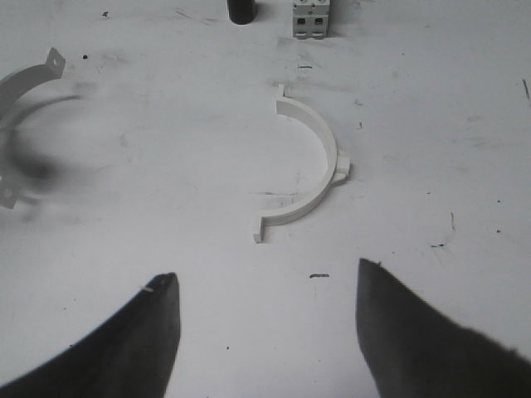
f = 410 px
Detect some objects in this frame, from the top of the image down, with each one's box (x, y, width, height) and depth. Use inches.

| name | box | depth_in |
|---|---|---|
| white terminal block | [293, 0, 37, 39] | 16.1 |
| white semicircular plastic bracket | [0, 47, 66, 162] | 14.8 |
| white semicircular plastic bracket | [253, 85, 97, 158] | 14.2 |

